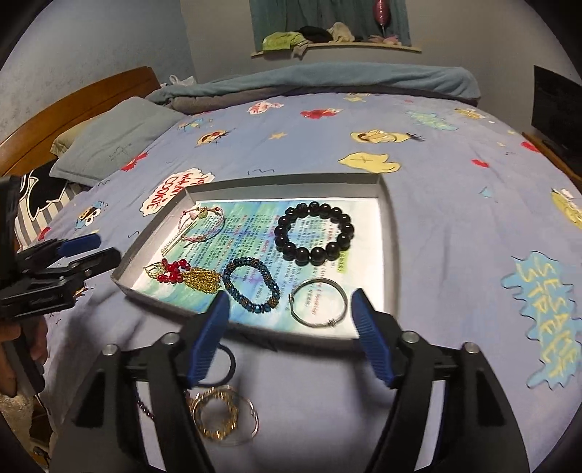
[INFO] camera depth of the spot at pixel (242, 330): 15.1 cm
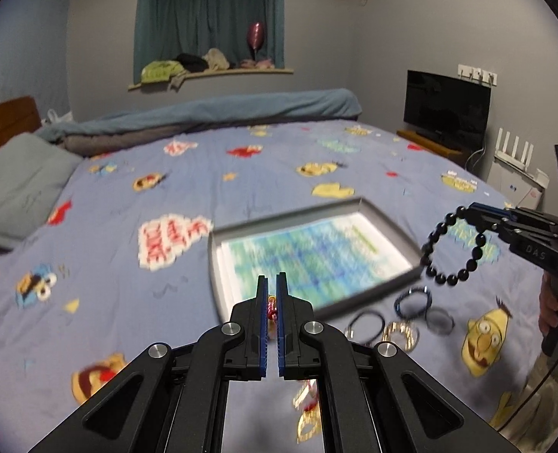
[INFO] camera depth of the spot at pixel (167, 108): 97.6 cm
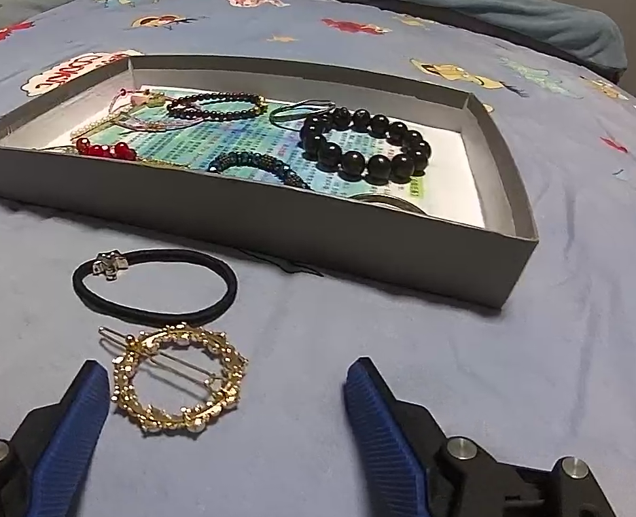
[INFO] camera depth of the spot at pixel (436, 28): 82.0 cm
